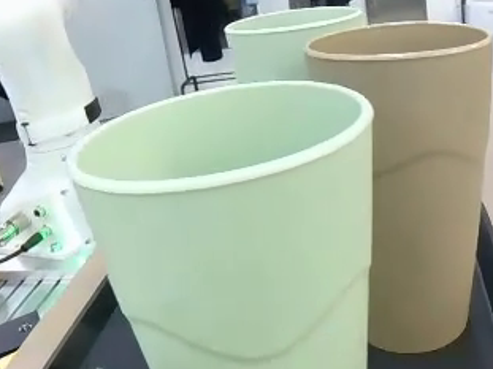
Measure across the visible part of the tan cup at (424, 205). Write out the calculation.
True size ≈ 16.8 cm
Opposite edges: (394, 23), (447, 342)
Apparent size = √((447 - 394)² + (342 - 23)²) = 323 px
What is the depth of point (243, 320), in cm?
14.3
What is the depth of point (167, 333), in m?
0.150
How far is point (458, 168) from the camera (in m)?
0.236
